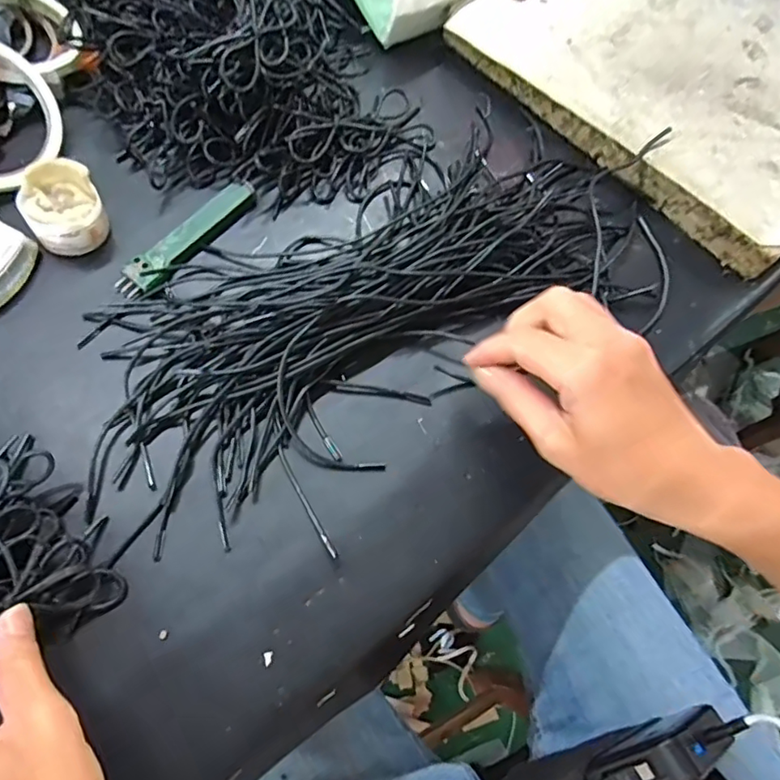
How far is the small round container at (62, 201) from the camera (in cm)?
34.2
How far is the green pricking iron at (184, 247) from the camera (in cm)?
35.4
